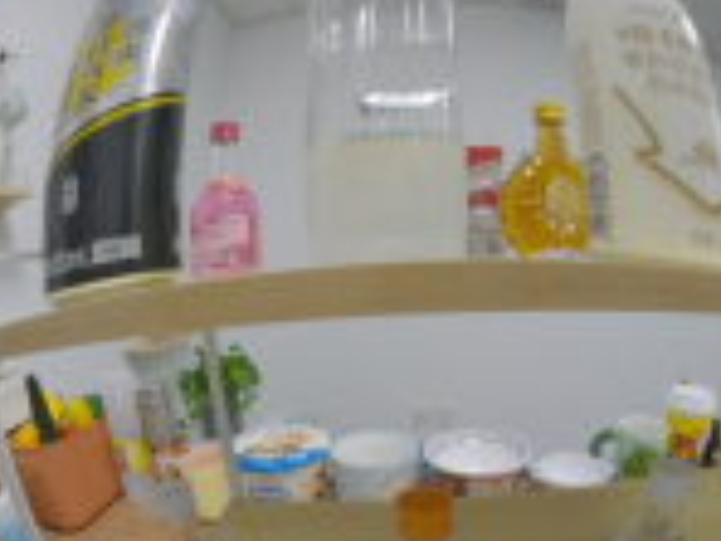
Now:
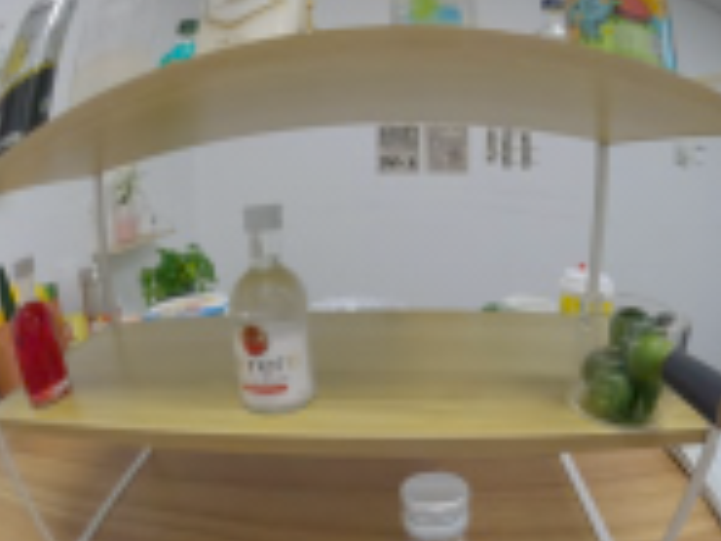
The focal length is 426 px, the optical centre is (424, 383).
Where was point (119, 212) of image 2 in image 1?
hidden
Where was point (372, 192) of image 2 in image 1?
hidden
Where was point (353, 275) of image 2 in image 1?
[394, 375]
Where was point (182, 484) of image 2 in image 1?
out of view
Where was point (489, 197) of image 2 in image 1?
hidden
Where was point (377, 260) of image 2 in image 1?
[419, 359]
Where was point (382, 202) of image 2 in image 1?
hidden
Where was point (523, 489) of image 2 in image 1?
out of view
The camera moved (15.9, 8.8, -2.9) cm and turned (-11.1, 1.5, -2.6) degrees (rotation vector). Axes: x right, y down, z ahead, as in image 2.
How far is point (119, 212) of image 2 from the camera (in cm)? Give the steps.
In image 1: hidden, so can't triangulate
Estimated depth ≈ 108.5 cm
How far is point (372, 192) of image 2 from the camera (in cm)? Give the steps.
In image 1: hidden, so can't triangulate
Estimated depth ≈ 179.3 cm
